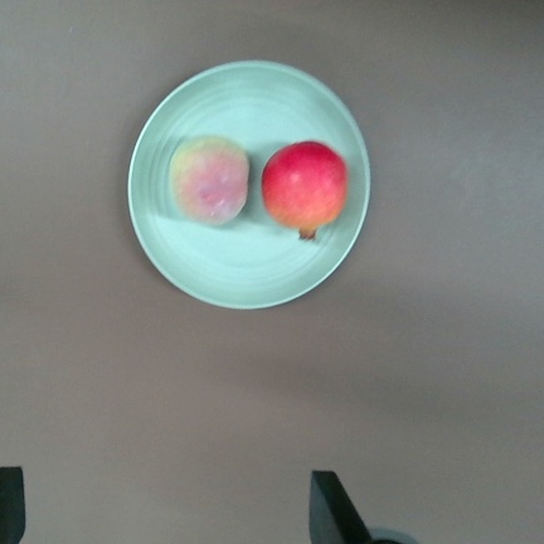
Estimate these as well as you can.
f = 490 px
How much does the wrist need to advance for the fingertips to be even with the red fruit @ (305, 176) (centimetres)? Looking down the gripper's axis, the fingertips are behind the red fruit @ (305, 176) by 25.9 centimetres.
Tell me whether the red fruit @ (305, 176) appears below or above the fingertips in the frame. In the frame, the red fruit @ (305, 176) is above the fingertips.
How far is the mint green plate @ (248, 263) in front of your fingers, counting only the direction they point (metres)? Looking down the gripper's axis, the fingertips are behind the mint green plate @ (248, 263) by 0.342 metres.
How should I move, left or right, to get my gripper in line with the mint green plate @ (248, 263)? To line up with the mint green plate @ (248, 263), the gripper must shift right.
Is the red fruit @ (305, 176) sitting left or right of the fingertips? With the gripper as reference, the red fruit @ (305, 176) sits to the right.
